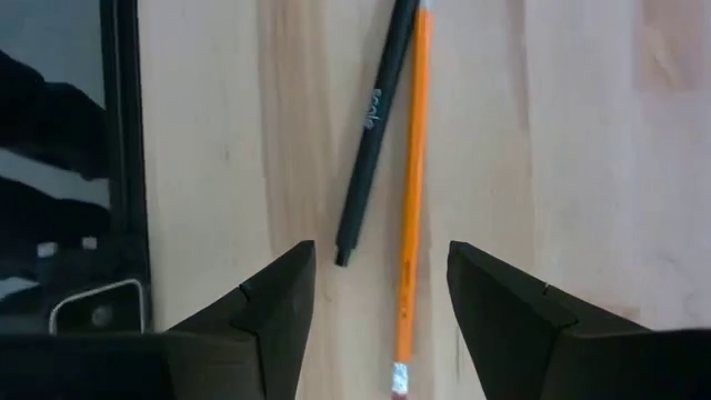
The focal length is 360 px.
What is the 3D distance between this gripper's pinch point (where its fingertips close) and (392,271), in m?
0.06

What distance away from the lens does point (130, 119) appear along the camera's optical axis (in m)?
0.18

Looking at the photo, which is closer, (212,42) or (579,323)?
(579,323)

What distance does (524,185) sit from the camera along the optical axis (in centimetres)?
15.8

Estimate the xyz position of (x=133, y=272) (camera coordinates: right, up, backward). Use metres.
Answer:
(-0.104, -0.036, -0.170)

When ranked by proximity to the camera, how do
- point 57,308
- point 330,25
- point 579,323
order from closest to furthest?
1. point 579,323
2. point 57,308
3. point 330,25

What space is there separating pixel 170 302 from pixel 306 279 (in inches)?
4.92

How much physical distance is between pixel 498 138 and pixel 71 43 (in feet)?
0.71

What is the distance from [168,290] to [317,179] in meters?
0.09

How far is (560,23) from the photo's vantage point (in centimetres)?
15.5

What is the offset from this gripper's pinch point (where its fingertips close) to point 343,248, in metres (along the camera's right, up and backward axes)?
(-0.015, -0.005, -0.054)

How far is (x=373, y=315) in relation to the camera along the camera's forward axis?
167mm

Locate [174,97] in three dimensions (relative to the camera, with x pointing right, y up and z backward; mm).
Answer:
(-88, 49, -177)

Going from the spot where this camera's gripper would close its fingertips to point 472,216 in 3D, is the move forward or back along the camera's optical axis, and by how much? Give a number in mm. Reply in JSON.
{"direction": "forward", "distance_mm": 52}

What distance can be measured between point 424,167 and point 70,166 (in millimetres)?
179

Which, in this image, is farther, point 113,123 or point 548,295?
point 113,123

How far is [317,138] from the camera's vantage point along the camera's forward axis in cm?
16.9

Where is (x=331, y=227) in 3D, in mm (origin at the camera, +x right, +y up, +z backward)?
(-10, -14, -169)

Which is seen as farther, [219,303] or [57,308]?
[57,308]

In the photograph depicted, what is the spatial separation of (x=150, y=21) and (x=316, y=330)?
0.17m

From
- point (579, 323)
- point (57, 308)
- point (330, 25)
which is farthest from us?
point (330, 25)

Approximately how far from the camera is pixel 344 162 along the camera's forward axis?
167 millimetres

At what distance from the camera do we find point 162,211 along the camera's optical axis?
0.18m

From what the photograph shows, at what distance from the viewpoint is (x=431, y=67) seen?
162 mm

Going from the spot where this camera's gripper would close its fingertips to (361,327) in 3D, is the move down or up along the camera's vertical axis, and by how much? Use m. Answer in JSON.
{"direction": "down", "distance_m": 0.042}

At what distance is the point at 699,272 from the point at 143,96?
265 millimetres

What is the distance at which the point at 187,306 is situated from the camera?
17.8 cm
